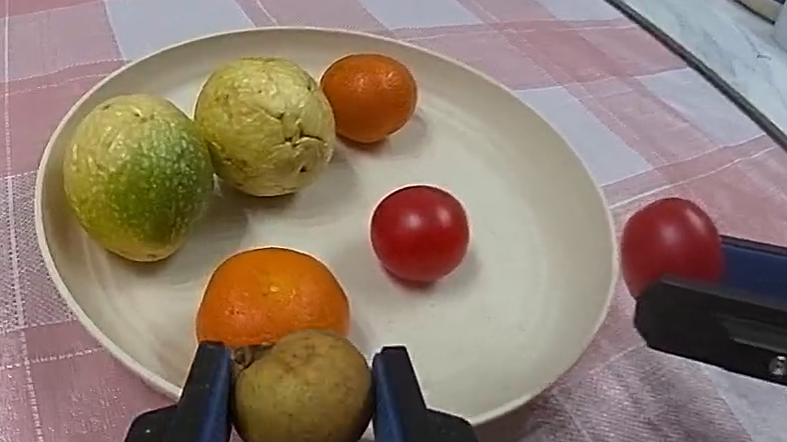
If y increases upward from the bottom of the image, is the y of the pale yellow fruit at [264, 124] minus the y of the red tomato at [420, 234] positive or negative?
positive
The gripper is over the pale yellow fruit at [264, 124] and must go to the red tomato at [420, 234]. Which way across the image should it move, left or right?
right
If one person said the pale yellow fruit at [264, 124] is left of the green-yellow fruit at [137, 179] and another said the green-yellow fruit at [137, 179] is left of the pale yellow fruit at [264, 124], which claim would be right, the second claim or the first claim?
the second claim
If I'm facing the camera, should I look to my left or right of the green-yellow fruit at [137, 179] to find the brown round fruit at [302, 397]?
left
